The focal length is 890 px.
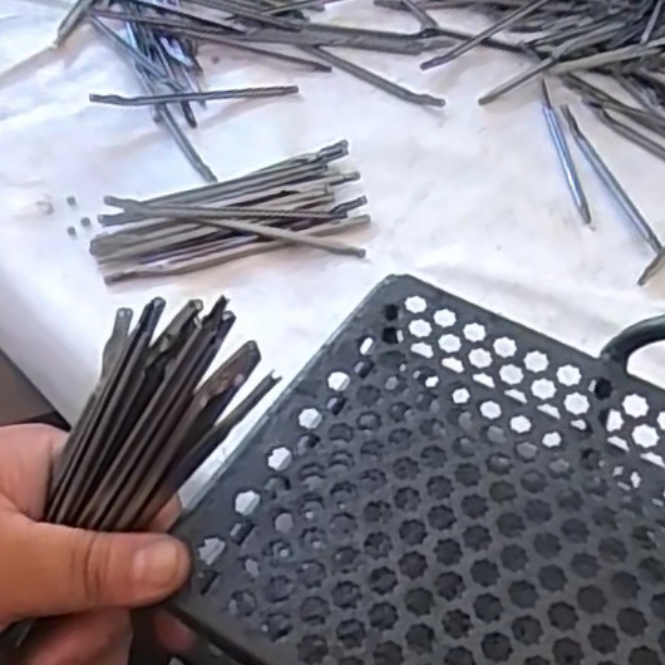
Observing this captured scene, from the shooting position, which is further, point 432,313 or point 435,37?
point 435,37

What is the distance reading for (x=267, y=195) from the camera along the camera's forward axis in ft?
1.531

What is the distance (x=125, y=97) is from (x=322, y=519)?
0.343m

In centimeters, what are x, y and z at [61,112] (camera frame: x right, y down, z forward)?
(-16.0, -13.1, 52.7)

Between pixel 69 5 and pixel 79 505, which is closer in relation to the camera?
pixel 79 505

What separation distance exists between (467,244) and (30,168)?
245 mm

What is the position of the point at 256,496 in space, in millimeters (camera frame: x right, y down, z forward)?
(-23, 50, 278)

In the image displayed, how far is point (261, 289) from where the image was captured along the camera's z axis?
0.443 meters

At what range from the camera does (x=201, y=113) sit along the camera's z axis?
0.528m

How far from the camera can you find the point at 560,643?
0.249 meters

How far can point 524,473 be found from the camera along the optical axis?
0.282 meters

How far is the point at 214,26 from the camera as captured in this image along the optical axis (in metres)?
0.569

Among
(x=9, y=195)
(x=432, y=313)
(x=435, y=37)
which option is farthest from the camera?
(x=435, y=37)

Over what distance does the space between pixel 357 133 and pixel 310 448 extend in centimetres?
27.6

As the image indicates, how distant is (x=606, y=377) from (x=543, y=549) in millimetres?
70

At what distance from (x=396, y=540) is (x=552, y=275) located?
0.697 feet

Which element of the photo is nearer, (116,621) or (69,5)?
(116,621)

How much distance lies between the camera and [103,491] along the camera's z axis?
26.4 cm

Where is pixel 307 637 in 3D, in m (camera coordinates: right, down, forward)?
(-0.007, 0.084, 0.249)

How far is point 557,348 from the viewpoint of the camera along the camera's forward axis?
1.027 ft

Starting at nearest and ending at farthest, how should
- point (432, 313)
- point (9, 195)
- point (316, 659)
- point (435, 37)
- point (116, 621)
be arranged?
1. point (316, 659)
2. point (116, 621)
3. point (432, 313)
4. point (9, 195)
5. point (435, 37)

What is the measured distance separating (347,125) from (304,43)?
7.8 cm

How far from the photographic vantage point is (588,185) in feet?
1.575
